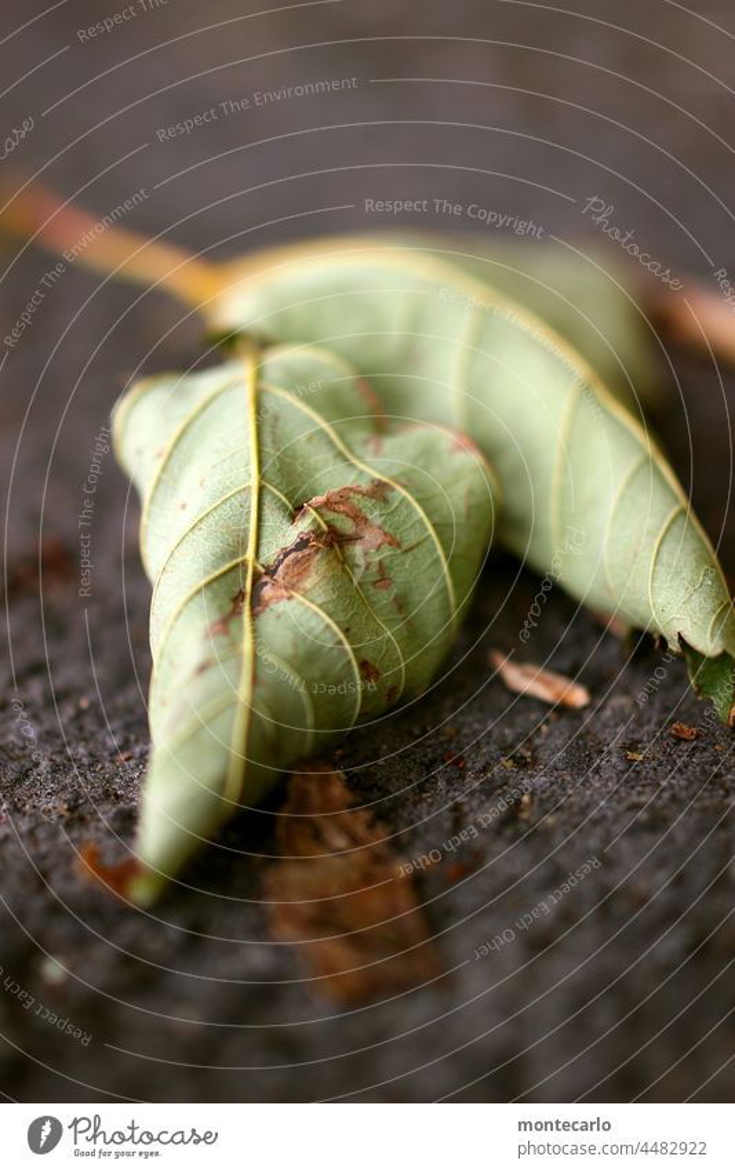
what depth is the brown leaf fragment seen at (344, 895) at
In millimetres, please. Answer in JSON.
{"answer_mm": 144}

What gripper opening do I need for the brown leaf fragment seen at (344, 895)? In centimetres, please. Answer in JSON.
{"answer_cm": 1.3}

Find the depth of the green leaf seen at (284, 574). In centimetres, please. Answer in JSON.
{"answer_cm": 15.2}

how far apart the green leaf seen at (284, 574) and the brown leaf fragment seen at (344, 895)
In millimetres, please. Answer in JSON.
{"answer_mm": 30}

